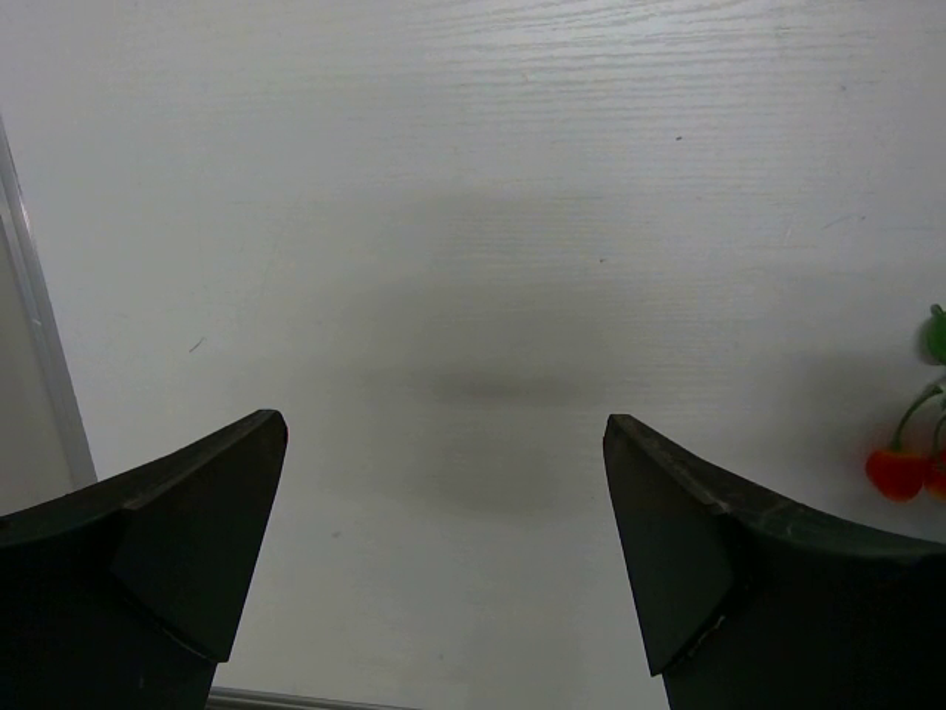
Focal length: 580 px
For alignment with the fake fruits @ column 905, row 463, is a left correction of the hand required? Return JSON. Answer: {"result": false}
Along the gripper's pointing direction, how far is the fingertip plane from the fake fruits @ column 905, row 463? Report lengths in inches. Return JSON. Answer: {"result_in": 2.0}
